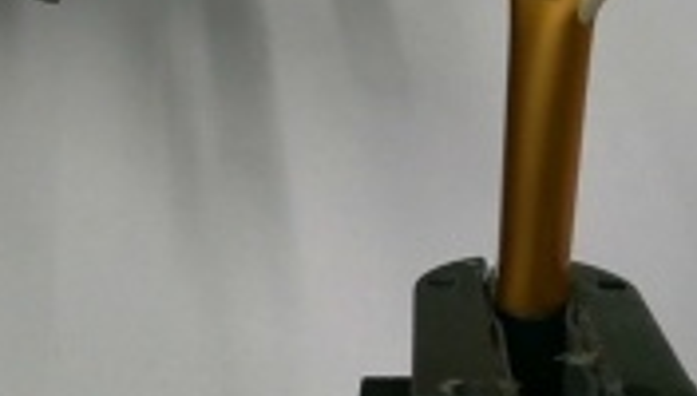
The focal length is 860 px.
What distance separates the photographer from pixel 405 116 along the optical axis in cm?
30.7

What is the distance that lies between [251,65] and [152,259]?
0.292 feet

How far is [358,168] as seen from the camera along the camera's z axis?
29.6 centimetres

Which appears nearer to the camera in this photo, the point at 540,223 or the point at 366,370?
the point at 540,223

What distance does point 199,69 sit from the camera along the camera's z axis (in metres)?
0.34

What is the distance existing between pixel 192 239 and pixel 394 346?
0.262ft

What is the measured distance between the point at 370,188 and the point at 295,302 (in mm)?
48

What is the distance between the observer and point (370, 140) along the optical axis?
0.30 m

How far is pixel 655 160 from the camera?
278 millimetres

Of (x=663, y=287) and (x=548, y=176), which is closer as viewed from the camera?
(x=548, y=176)

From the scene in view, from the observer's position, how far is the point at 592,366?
80mm

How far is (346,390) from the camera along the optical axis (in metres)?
0.25

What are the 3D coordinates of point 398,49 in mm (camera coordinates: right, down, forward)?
(19, -55, 327)

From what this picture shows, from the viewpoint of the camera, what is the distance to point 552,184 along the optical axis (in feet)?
0.29

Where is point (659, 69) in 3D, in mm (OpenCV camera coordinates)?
(111, -46, 302)

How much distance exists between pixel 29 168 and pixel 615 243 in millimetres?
205

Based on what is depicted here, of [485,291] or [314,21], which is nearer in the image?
[485,291]
